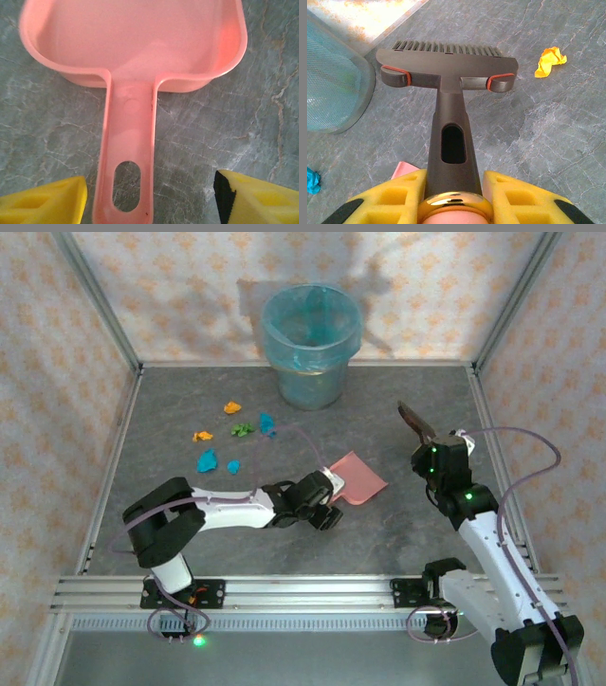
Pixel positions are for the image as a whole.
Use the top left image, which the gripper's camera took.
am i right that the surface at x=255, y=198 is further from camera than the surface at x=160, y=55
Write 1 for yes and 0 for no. 0
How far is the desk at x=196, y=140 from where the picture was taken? 128 mm
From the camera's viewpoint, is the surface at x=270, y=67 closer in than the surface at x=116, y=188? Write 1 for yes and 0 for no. 0
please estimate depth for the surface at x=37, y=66 132 mm
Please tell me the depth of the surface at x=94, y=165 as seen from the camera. 121 mm
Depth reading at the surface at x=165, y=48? 139 mm
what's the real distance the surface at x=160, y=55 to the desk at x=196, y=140 68 mm
